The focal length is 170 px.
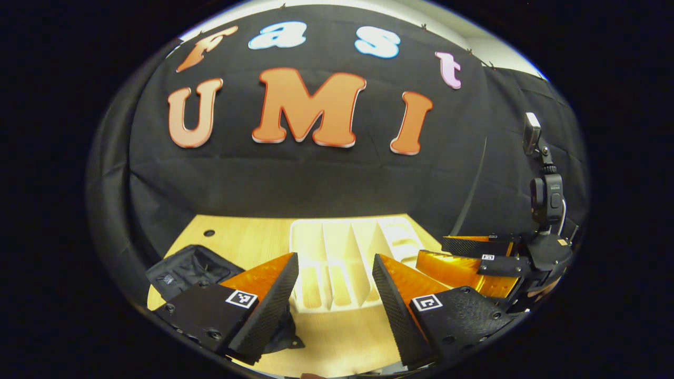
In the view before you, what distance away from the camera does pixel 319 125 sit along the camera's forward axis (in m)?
0.521

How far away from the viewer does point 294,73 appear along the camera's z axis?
1.317 feet

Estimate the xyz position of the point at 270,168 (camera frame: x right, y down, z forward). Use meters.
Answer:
(-0.246, -0.105, 0.596)

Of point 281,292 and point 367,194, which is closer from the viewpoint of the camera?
point 281,292

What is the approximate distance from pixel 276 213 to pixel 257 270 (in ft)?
2.143

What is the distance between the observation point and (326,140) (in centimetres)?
55.6

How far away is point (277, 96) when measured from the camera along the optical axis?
1.433 ft

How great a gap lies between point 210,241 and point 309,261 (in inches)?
17.24

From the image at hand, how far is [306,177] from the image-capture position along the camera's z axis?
2.120 feet

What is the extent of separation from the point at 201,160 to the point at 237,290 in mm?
683

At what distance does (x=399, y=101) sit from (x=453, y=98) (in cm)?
33.5

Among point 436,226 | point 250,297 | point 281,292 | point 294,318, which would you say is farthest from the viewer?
point 436,226

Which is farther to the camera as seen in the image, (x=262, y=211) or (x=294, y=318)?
(x=262, y=211)

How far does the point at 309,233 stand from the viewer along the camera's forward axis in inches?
18.26

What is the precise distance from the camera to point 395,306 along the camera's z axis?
0.230 feet

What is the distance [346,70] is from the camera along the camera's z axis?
16.66 inches

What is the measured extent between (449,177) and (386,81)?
62.4 cm

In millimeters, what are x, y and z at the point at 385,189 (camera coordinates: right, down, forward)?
(220, -20, 733)

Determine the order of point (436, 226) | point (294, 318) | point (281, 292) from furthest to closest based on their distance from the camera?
point (436, 226) > point (294, 318) > point (281, 292)

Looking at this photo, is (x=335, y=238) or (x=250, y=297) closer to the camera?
(x=250, y=297)

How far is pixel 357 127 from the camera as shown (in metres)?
0.556

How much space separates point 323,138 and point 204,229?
70.7cm

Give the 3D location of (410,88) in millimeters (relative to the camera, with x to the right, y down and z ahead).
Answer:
(289, -460, 483)
